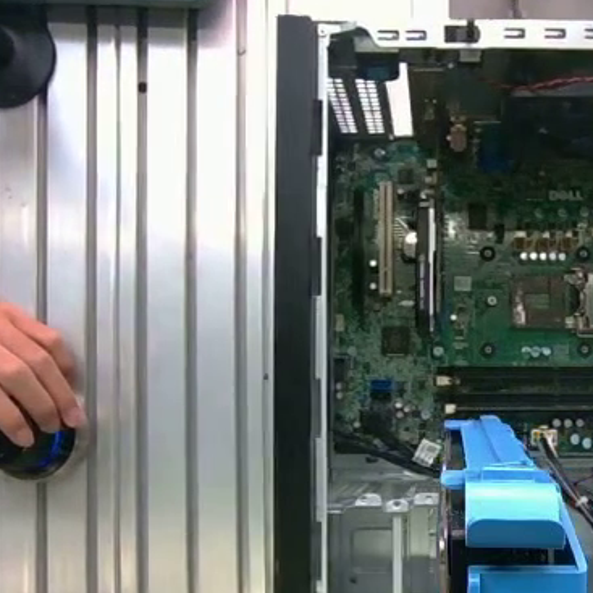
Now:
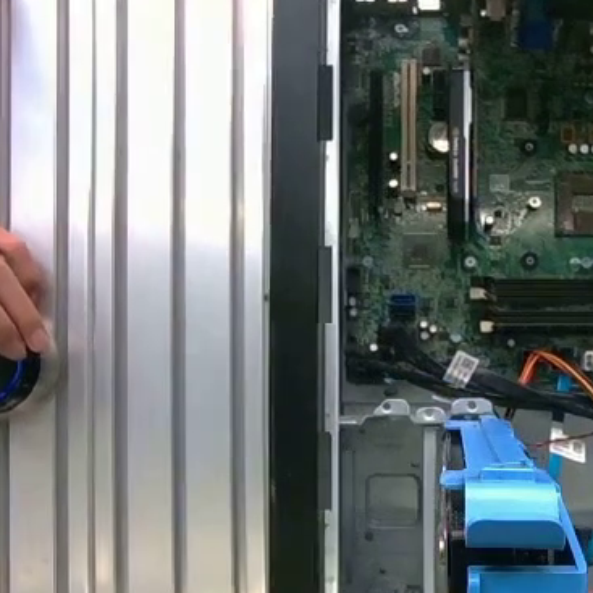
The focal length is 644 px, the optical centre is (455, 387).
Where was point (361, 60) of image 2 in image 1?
[346, 179]
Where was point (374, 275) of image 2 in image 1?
[357, 362]
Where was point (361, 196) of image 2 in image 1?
[345, 295]
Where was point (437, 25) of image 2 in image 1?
[410, 148]
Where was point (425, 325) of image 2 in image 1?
[400, 406]
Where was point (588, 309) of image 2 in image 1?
[536, 391]
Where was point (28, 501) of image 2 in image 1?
[63, 550]
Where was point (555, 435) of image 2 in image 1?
hidden
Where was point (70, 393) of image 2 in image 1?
[98, 456]
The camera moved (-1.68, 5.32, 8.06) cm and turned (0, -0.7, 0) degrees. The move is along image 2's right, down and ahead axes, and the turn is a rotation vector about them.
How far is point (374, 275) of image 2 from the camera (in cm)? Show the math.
Match in image 1: (357, 362)
Lens distortion: small
Without the rotation = (357, 362) rotated by (0, 0.7, 0) degrees = (365, 362)
Parallax in y = 362 - 275 = 87 px
Pixels from centre = 362 - 387 = -25 px
Depth = (focal length · move down - pixels from centre · move ahead) / parallax = (644 · 5.32 - (-25) · 8.06) / 87 = (3426.08 - (-201.5)) / 87 = 3627.58 / 87 = 41.7 cm
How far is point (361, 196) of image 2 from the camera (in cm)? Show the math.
Match in image 1: (345, 295)
Lens distortion: small
Without the rotation = (345, 295) rotated by (0, 0.7, 0) degrees = (353, 295)
Parallax in y = 295 - 196 = 99 px
Pixels from centre = 295 - 387 = -92 px
Depth = (focal length · move down - pixels from centre · move ahead) / parallax = (644 · 5.32 - (-92) · 8.06) / 99 = (3426.08 - (-741.52)) / 99 = 4167.6 / 99 = 42.1 cm
